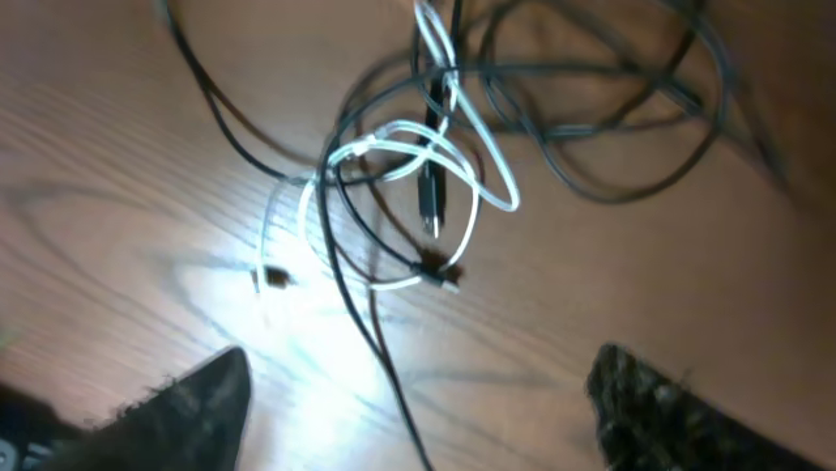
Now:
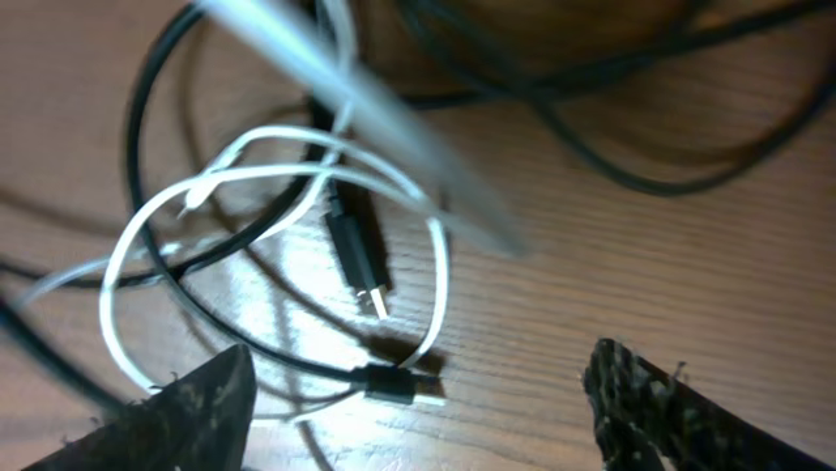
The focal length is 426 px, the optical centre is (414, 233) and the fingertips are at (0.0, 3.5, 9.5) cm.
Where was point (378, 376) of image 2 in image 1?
[425, 269]
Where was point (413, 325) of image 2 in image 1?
[448, 247]
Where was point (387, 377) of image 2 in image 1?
[429, 271]
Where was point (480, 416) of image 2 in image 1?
[472, 312]
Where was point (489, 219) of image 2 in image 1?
[504, 195]
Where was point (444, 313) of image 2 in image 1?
[467, 244]
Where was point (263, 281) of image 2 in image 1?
[374, 203]
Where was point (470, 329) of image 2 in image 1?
[479, 258]
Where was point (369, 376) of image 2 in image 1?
[420, 268]
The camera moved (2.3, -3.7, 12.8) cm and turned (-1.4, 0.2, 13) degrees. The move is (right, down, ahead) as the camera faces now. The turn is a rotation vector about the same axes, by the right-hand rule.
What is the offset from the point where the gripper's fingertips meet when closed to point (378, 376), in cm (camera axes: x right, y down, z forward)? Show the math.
In image 1: (425, 269)
Lens distortion: small
Corrected for the turn = (425, 269) rotated by (1.4, -0.2, -13) degrees = (430, 255)
Disparity in y = 255 − 376 = -121 px
Pixels from centre = 255 − 233 = 22 px
Depth = (focal length × move down − pixels from centre × move ahead) ÷ disparity = (426 × (-3.7) − 22 × 12.8) ÷ (-121) = (-1576.2 − 281.6) ÷ (-121) = -1857.8 ÷ (-121) = 15.4 cm
Right of the camera = (x − centre x) × depth ÷ focal length = (378 − 414) × 15.4 ÷ 426 = -1.3 cm
Down from the camera = (y − centre y) × depth ÷ focal length = (376 − 233) × 15.4 ÷ 426 = 5.2 cm
From the fingertips = (right, down, depth) − fingertips = (-1.3, 5.2, 15.4) − (0.0, 3.5, 9.5) = (-1.3, 1.7, 5.9) cm
Would the fingertips close on that exact spot? no
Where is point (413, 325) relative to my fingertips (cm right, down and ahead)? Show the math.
In image 1: (448, 247)
Lens distortion: small
Corrected for the turn = (448, 247) rotated by (1.4, -0.2, -13) degrees = (448, 229)
Disparity in y = 229 − 325 = -96 px
Pixels from centre = 229 − 233 = -4 px
Depth = (focal length × move down − pixels from centre × move ahead) ÷ disparity = (426 × (-3.7) − (-4) × 12.8) ÷ (-96) = (-1576.2 − (-51.2)) ÷ (-96) = -1525 ÷ (-96) = 15.9 cm
Right of the camera = (x − centre x) × depth ÷ focal length = (413 − 414) × 15.9 ÷ 426 = 0.0 cm
Down from the camera = (y − centre y) × depth ÷ focal length = (325 − 233) × 15.9 ÷ 426 = 3.4 cm
From the fingertips = (right, down, depth) − fingertips = (0.0, 3.4, 15.9) − (0.0, 3.5, 9.5) = (0.0, -0.1, 6.4) cm
Would the fingertips close on that exact spot? no
